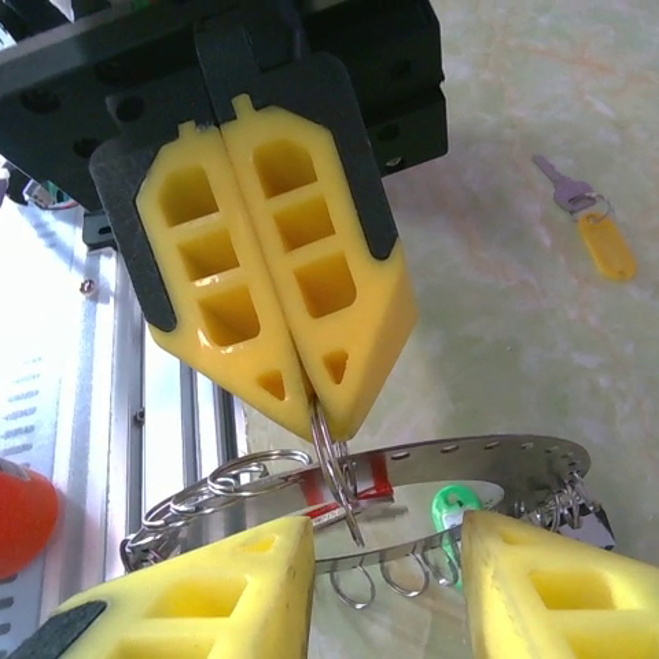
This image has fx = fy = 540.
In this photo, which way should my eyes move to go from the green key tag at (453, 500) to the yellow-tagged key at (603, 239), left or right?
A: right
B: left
A
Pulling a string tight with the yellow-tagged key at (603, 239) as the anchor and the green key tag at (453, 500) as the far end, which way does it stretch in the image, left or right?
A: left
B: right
A
